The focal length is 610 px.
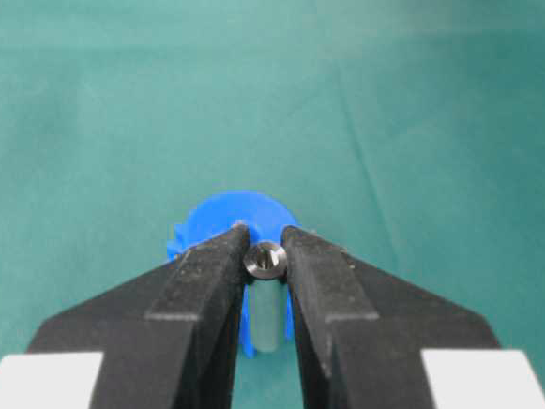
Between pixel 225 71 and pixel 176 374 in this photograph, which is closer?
pixel 176 374

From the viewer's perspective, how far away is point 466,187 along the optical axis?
1.093ft

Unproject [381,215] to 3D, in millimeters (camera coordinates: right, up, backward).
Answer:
(56, -6, -317)

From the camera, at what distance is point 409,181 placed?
0.333 meters

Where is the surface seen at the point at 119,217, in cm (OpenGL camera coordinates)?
(-7.6, -0.6, -30.3)

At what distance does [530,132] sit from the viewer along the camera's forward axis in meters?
0.363

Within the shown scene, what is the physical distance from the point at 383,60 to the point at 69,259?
9.12 inches

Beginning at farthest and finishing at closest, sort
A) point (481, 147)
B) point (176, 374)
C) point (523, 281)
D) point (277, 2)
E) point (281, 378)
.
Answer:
point (277, 2) > point (481, 147) > point (523, 281) > point (281, 378) > point (176, 374)

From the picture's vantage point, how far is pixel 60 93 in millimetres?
354

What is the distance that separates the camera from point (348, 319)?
0.086 m

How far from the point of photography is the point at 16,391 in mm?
69

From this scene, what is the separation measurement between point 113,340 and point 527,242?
0.278 metres

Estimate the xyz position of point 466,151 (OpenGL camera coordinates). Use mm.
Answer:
(111, 30, -350)

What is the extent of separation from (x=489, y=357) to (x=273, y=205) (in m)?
0.184

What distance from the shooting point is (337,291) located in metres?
0.099

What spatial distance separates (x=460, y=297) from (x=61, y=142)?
0.729ft

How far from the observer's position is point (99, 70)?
36.9 centimetres

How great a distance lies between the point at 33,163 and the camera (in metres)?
0.321

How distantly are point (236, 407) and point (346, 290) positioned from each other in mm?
167

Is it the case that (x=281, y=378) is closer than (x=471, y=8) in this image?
Yes

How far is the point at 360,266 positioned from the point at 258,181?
21.4cm

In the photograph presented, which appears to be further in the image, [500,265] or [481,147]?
[481,147]

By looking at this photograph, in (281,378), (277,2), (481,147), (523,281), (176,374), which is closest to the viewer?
(176,374)
